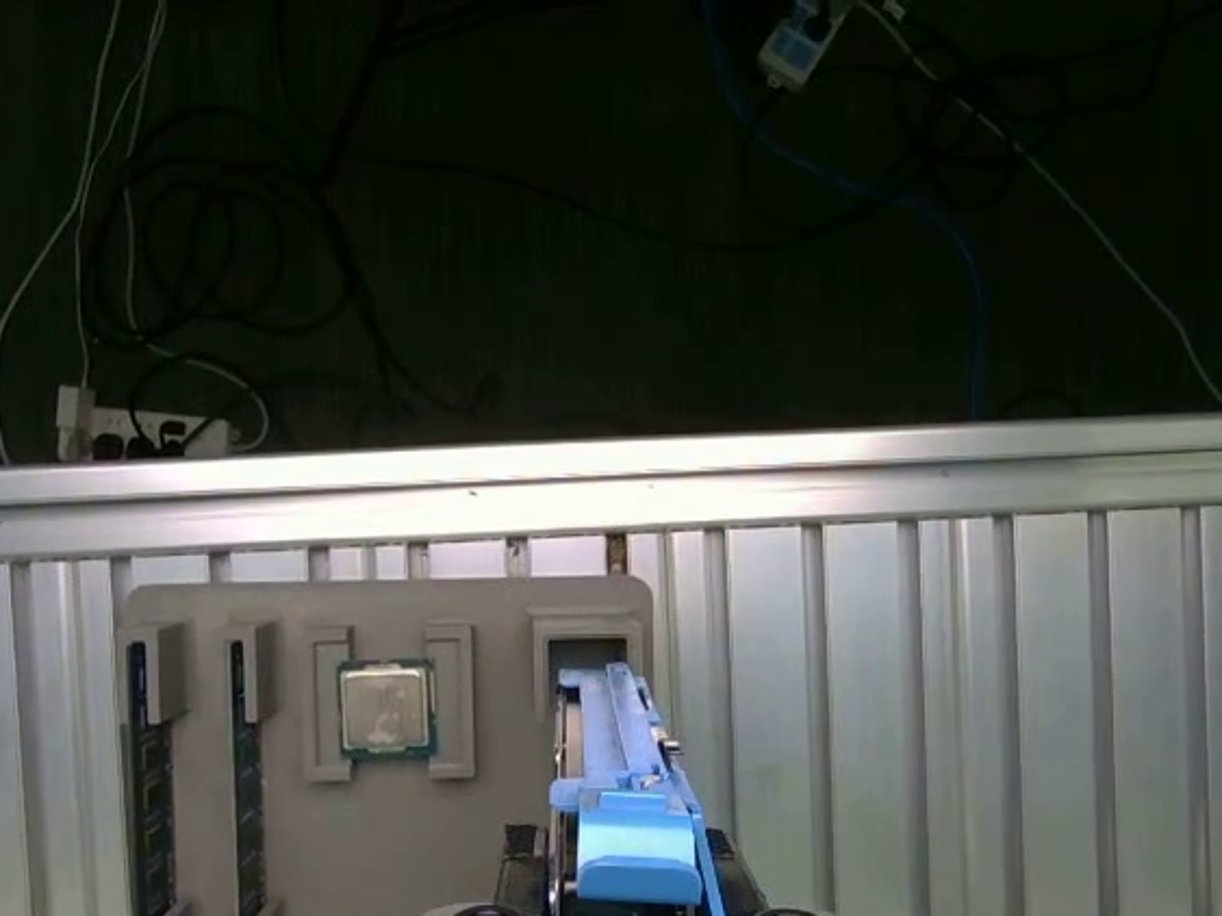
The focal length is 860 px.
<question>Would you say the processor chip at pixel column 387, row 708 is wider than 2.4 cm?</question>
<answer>Yes.</answer>
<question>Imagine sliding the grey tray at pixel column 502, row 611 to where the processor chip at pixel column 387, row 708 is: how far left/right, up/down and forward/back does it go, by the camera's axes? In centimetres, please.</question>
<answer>left by 4.3, down by 3.6, back by 1.3</answer>
